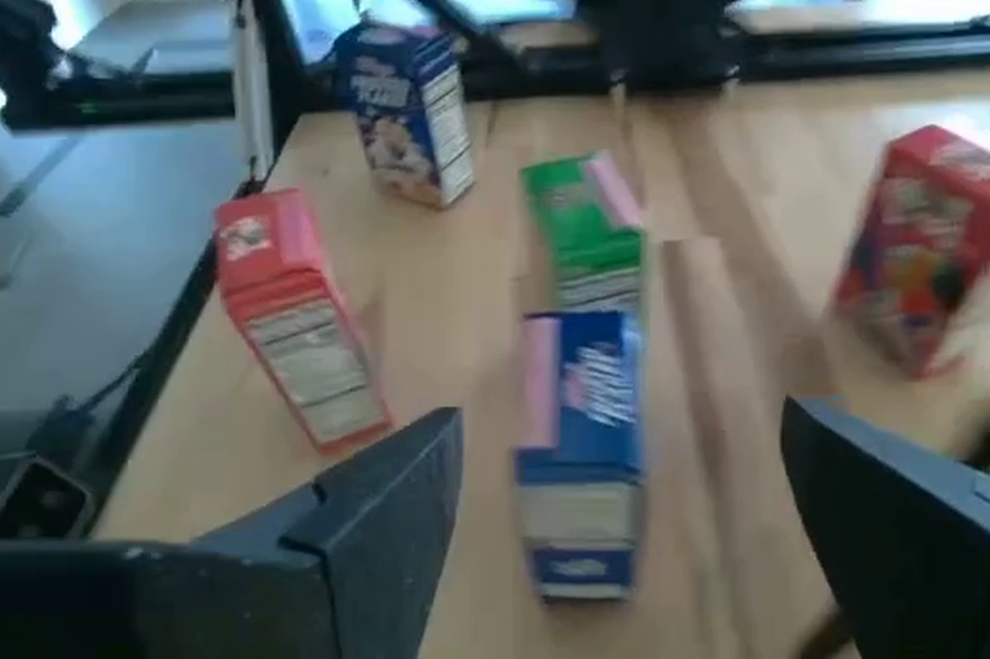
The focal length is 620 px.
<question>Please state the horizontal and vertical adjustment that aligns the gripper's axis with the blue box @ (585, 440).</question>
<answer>0.5 cm to the left, then 5.0 cm down.</answer>
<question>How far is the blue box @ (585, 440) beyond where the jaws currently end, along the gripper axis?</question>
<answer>7.4 cm.</answer>
